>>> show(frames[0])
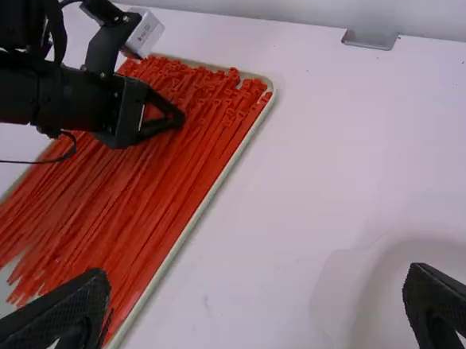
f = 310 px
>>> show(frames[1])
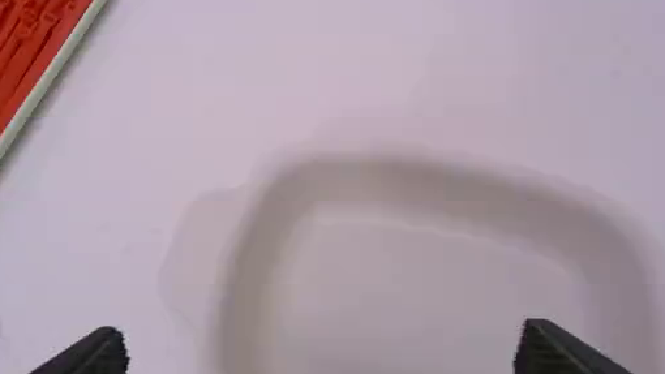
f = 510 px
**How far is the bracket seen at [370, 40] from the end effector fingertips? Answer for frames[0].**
around 395 millimeters

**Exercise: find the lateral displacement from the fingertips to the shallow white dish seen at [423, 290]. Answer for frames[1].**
50 millimeters right

